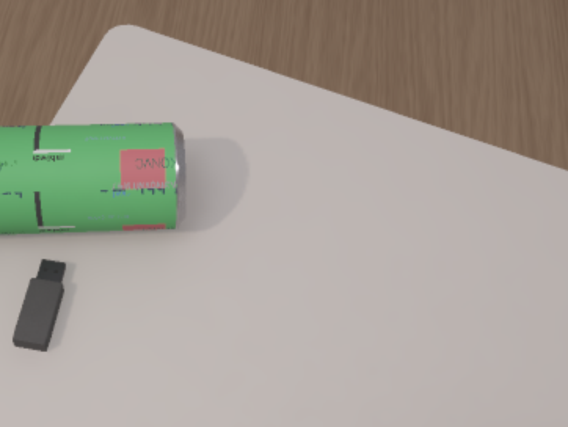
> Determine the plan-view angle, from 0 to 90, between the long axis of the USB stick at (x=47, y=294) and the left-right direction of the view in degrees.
83
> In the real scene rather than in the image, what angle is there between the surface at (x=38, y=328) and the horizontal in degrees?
1
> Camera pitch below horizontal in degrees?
58
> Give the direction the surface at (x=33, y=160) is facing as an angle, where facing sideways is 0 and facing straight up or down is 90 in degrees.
76
